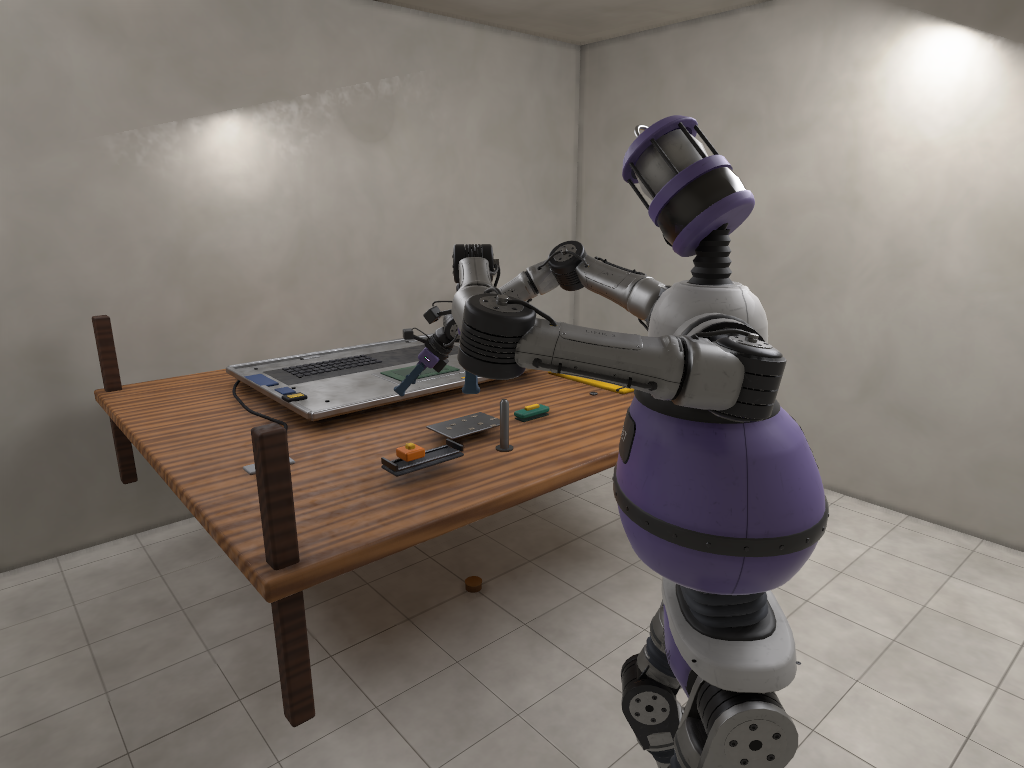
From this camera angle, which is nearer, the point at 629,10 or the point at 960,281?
the point at 960,281

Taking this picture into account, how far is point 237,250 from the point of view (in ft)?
9.807

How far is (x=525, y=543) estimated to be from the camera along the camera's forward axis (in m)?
2.869

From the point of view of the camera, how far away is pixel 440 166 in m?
3.606

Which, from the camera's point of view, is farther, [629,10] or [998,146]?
[629,10]

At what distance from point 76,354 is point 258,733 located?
174.3cm

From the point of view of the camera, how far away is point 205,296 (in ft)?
9.643

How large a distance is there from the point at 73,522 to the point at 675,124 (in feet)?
9.639

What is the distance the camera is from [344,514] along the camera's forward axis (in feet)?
5.085

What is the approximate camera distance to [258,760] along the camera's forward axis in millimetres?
1759

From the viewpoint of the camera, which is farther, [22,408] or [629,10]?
[629,10]

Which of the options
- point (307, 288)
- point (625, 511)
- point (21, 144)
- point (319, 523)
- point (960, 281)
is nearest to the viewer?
point (625, 511)

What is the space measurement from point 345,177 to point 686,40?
1.999 meters

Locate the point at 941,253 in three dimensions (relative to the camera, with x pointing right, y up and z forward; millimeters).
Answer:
(1871, 568, 2823)

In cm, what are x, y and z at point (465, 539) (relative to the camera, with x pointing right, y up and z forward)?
(-20.8, -69.7, 290.3)

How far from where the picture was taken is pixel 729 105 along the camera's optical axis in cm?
342.7

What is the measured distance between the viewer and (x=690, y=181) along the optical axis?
3.311 feet

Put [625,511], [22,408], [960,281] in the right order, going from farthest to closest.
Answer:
1. [960,281]
2. [22,408]
3. [625,511]

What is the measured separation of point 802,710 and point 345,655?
144.2cm

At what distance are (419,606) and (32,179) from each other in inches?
85.62

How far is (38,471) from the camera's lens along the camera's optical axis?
265.6 cm

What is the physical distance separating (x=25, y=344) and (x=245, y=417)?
1.065 metres

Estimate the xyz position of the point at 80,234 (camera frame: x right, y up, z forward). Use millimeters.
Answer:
(-1720, 596, 2584)
